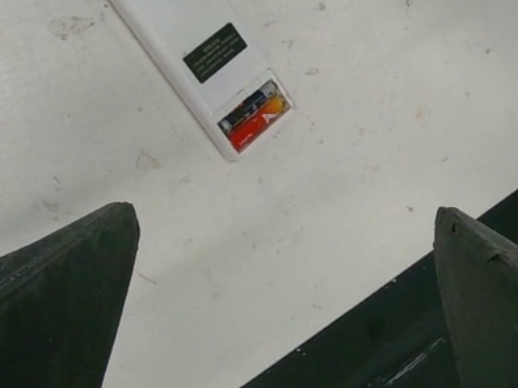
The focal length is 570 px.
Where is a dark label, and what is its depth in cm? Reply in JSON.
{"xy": [223, 46], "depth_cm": 31.7}
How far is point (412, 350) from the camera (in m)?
0.408
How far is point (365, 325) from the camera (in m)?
0.388
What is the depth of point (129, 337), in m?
0.303
